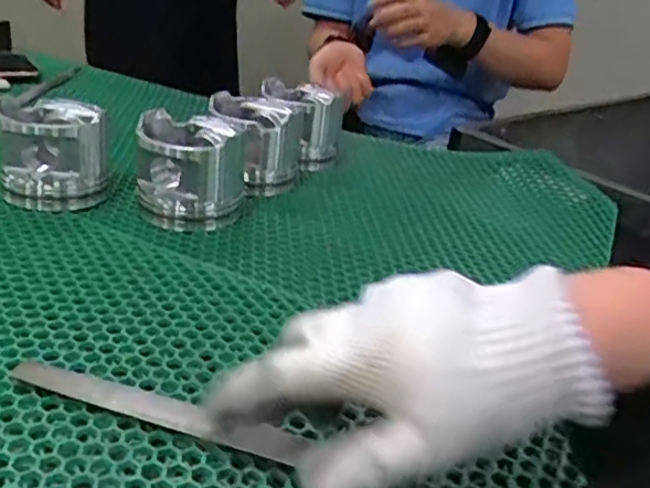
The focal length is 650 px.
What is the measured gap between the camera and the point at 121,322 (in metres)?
0.41

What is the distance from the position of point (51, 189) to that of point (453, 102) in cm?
75.1

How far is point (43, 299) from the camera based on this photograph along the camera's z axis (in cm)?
41.9

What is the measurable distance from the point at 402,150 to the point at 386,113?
0.31 m

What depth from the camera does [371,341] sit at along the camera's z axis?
257mm

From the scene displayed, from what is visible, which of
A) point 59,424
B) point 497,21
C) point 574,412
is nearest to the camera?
point 574,412

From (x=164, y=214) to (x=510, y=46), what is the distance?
78.5 cm

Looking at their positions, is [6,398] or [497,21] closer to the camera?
[6,398]

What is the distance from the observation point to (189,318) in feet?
1.38

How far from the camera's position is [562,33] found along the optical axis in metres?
1.03

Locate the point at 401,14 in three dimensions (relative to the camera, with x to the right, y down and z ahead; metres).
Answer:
(0.103, -0.312, 0.893)

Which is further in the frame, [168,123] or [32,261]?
[168,123]

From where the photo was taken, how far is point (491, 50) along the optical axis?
3.806 feet

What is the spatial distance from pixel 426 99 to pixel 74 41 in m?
0.73

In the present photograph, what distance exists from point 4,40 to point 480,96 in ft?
2.56

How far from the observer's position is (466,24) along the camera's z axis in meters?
0.93

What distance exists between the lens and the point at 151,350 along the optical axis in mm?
385

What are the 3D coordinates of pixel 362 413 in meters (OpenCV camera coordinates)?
(0.015, 0.068, 0.264)

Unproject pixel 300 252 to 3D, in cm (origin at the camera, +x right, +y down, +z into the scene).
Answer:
(-2.0, 0.7, 52.7)

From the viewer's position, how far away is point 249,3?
5.142 feet

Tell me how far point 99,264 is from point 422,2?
0.62 m

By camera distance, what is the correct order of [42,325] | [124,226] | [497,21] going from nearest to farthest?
[42,325]
[124,226]
[497,21]

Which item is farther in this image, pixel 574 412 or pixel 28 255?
pixel 28 255
